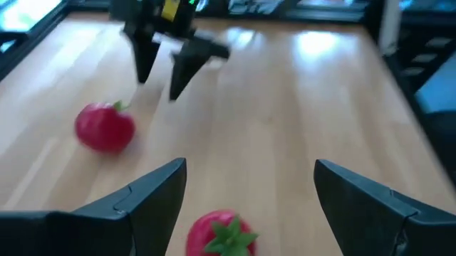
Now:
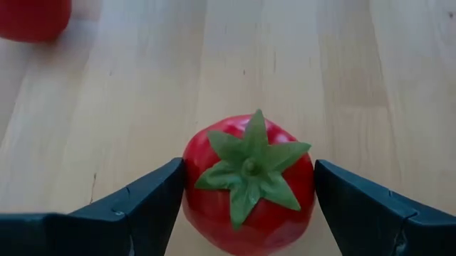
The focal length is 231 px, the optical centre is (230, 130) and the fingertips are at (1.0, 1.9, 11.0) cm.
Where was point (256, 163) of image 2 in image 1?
[234, 240]
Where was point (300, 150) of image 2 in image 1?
[254, 237]
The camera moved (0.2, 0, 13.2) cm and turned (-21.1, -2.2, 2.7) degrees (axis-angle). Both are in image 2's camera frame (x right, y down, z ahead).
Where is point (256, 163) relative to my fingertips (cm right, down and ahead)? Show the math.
In image 1: (234, 240)
Lens distortion: small, but the shift is too small to rely on once the turn is undone
Estimated depth ≈ 9.4 cm
Right of the camera = (x − centre x) × depth / focal length = (256 − 230) × 9.4 / 231 = 1.1 cm
Down from the camera = (y − centre y) × depth / focal length = (163 − 130) × 9.4 / 231 = 1.3 cm
From the fingertips = (right, down, depth) − fingertips = (1.1, 1.3, 9.4) − (1.0, 1.9, 11.0) = (0.1, -0.6, -1.6) cm
Would closing now pinch that exact spot? maybe
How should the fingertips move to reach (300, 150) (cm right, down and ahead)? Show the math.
In image 1: (254, 237)
Lens distortion: small
With the camera's turn undone = (254, 237) rotated by (21.1, 2.2, -2.7) degrees = (263, 144)
Parallax in x = 263 − 300 = -37 px
Pixels from centre = 263 − 230 = 33 px
Depth = (focal length × move right − pixels from centre × move ahead) / parallax = (231 × 0.2 − 33 × 13.2) / (-37) = (46.2 − 435.6) / (-37) = -389.4 / (-37) = 10.5 cm
Right of the camera = (x − centre x) × depth / focal length = (300 − 230) × 10.5 / 231 = 3.2 cm
Down from the camera = (y − centre y) × depth / focal length = (150 − 130) × 10.5 / 231 = 0.9 cm
From the fingertips = (right, down, depth) − fingertips = (3.2, 0.9, 10.5) − (1.0, 1.9, 11.0) = (2.2, -1.0, -0.5) cm
Would closing now pinch that exact spot? maybe
